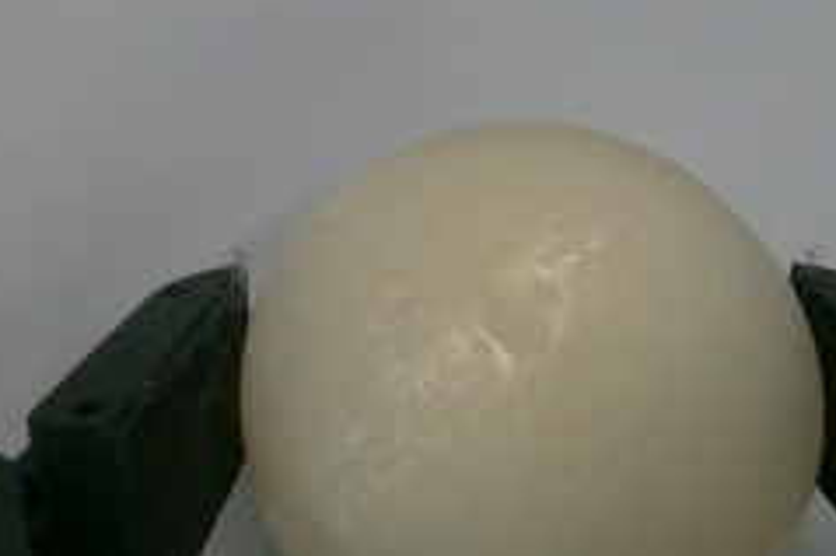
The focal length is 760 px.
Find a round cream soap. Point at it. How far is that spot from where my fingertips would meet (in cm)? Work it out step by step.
Where the fingertips would meet: at (502, 320), depth: about 11.4 cm
Round cream soap: at (533, 393), depth: about 7.1 cm
Ahead = object depth - fingertip depth = 7.1 - 11.4 = -4.3 cm
Right of the fingertips: about -0.1 cm
Down from the fingertips: about 0.4 cm
Straight-line distance = sqrt(ahead^2 + right^2 + down^2) = sqrt((-4.3)^2 + (-0.1)^2 + 0.4^2) = 4.3 cm
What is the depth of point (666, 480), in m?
0.070
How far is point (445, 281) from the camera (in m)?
0.076
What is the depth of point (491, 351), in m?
0.073
